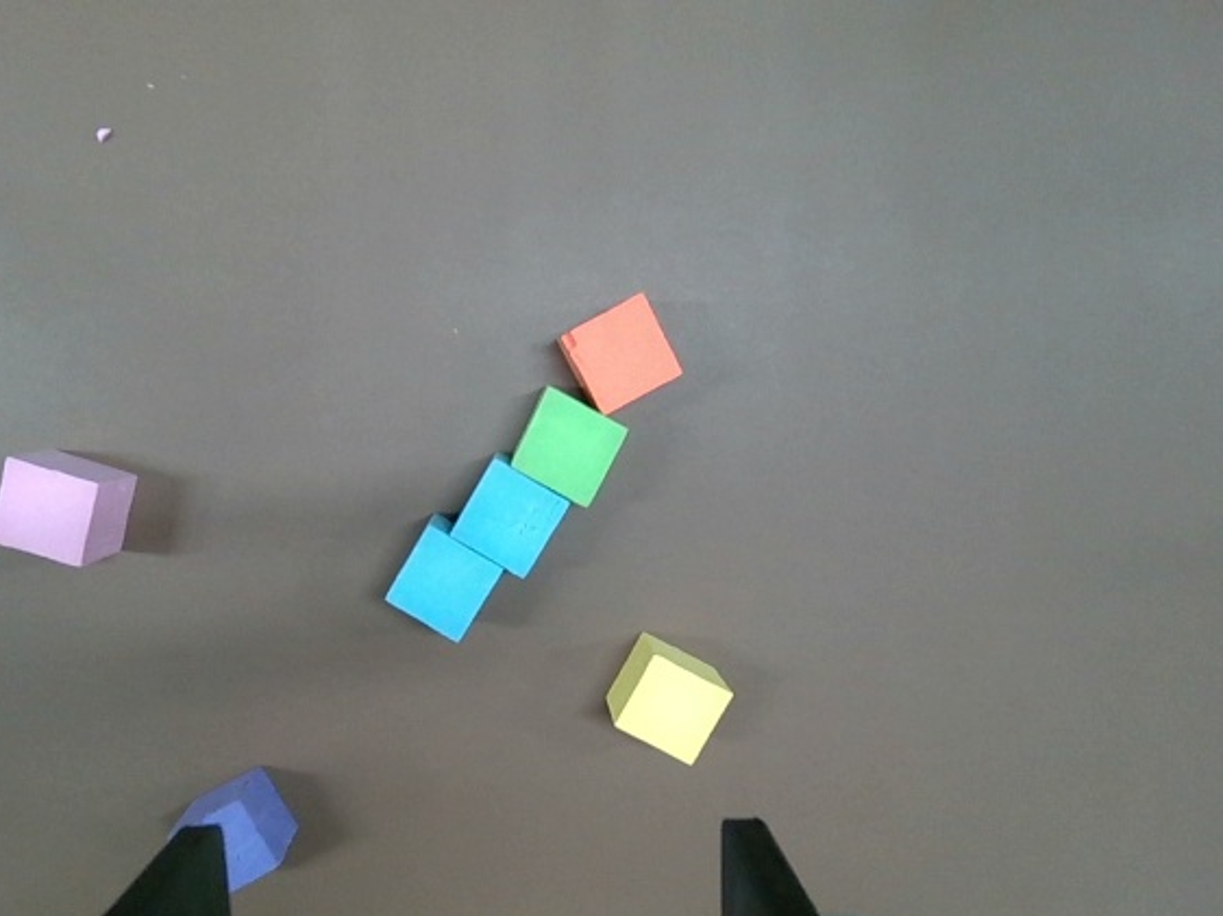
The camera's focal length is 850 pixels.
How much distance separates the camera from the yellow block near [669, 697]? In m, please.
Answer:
0.58
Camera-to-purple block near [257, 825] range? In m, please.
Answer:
0.59
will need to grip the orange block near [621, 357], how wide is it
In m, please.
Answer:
0.06
